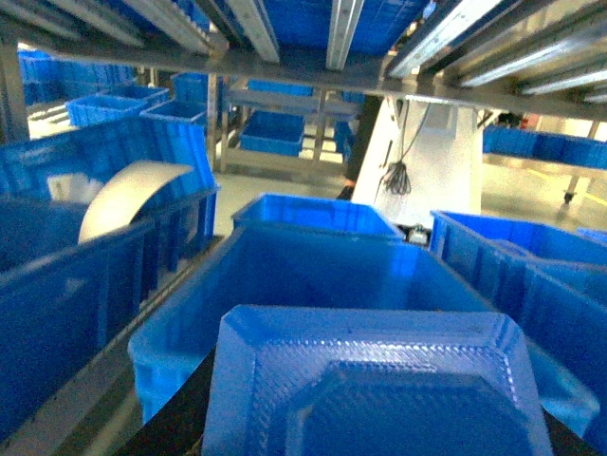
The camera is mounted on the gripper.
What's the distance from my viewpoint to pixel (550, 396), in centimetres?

28.5

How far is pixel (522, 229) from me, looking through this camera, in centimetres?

109.8

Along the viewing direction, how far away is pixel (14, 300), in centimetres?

33.8

